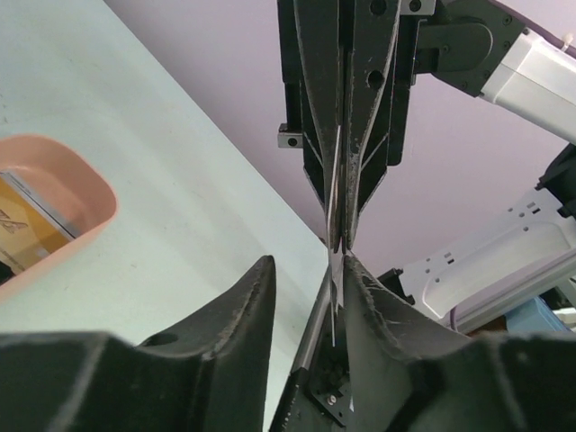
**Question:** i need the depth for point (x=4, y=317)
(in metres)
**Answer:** 0.280 m, roughly.

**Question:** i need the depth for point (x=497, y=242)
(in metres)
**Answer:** 0.411 m, roughly.

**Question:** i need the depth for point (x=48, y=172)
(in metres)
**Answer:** 0.371 m, roughly.

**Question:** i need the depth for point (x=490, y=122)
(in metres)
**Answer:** 0.658 m, roughly.

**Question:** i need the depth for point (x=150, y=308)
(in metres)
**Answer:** 0.373 m, roughly.

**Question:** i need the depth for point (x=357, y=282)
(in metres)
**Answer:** 0.110 m, roughly.

